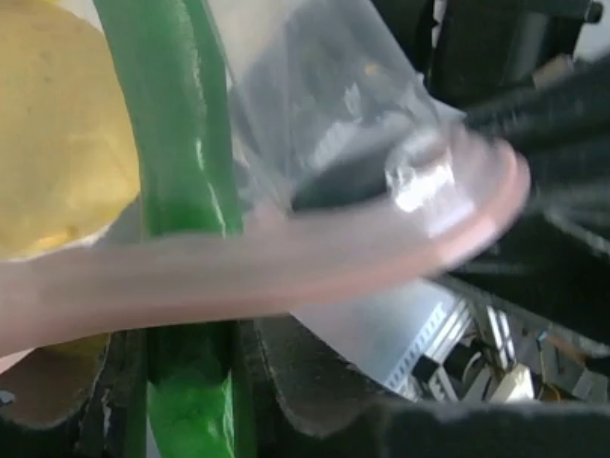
What's the z-distance of the spot at (443, 342) from the camera?
A. 59.1 inches
B. 33.5 inches
Answer: B
Say which is more distant from the camera: the spot at (180, 262) or the spot at (423, 18).
A. the spot at (180, 262)
B. the spot at (423, 18)
Answer: B
Estimate, in the real 3D scene, the distance from the spot at (180, 262) to the spot at (426, 171).
A. 3.4 inches
B. 1.6 inches
Answer: B
Please tell me the depth of the spot at (127, 47) as seen from the camera.
A. 4.1 inches
B. 5.8 inches
C. 8.2 inches
D. 11.6 inches
Answer: A
Can you tell how far the spot at (29, 194) is from the camera?
A. 6.5 inches
B. 11.6 inches
Answer: A
Tell me if the spot at (426, 171) is beyond 6 inches from the camera.
A. Yes
B. No
Answer: B
The spot at (127, 47) from the spot at (423, 18), distance?
A. 13.4 inches
B. 6.7 inches
Answer: A
What's the camera's distance to the spot at (464, 386)?
A. 36.2 inches
B. 53.2 inches
C. 78.2 inches
D. 24.7 inches
Answer: A
